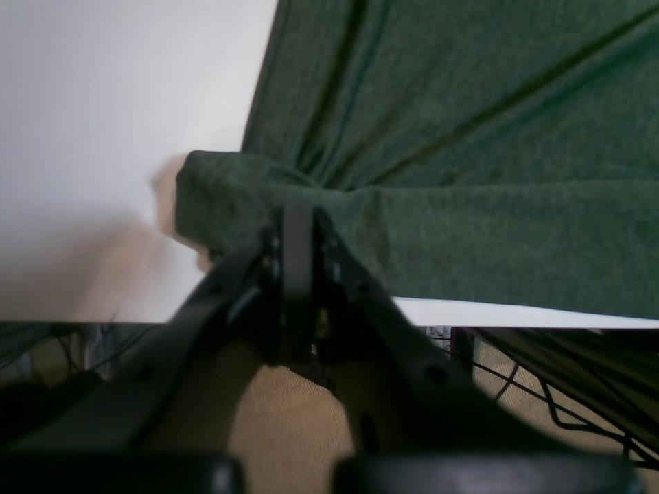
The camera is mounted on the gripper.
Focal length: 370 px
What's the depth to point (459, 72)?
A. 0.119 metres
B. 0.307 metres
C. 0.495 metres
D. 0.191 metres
D. 0.191 metres
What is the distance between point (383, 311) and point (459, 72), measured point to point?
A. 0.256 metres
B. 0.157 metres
B. 0.157 metres
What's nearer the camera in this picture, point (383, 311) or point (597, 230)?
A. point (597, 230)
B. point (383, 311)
B. point (383, 311)
